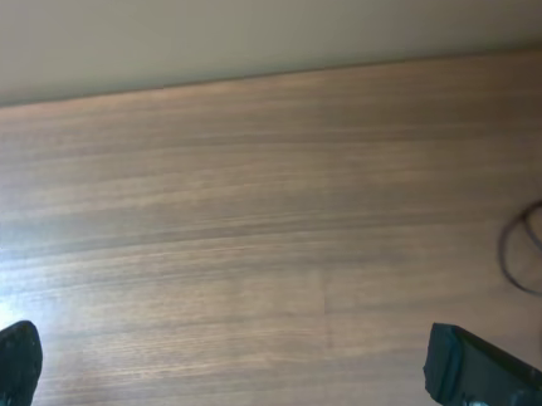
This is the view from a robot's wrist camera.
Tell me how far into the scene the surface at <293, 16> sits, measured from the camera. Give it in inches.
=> 20 in
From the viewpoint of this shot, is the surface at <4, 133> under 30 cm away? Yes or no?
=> no
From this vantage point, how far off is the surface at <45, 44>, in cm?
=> 49 cm
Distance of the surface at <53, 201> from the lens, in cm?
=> 50 cm
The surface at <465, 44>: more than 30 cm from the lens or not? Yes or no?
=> yes
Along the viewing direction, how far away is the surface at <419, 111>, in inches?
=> 23 in
